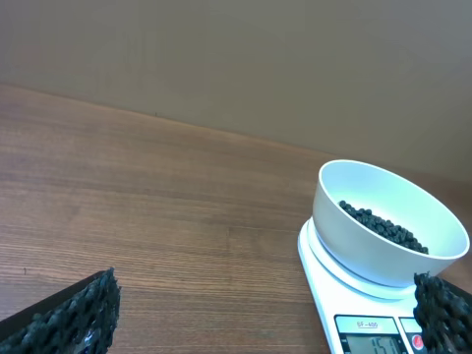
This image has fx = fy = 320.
How do I reposition the tool tip sideways and up or down so it's aimed at the scale at (364, 308) (cm)? Round it. Answer in JSON. Use signs: + is right and down. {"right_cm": 9, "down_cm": 18}
Tell me whether the jaws would still fall short of the bowl at (355, 182) once pushed 50 cm along their axis. Answer in JSON. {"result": false}
Find the depth of the scale at (364, 308). Give it in cm. Round it. Answer in JSON. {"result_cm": 31}
Is the bowl at (355, 182) positioned to the left or right of the gripper in this frame? Answer in JSON. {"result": "right"}
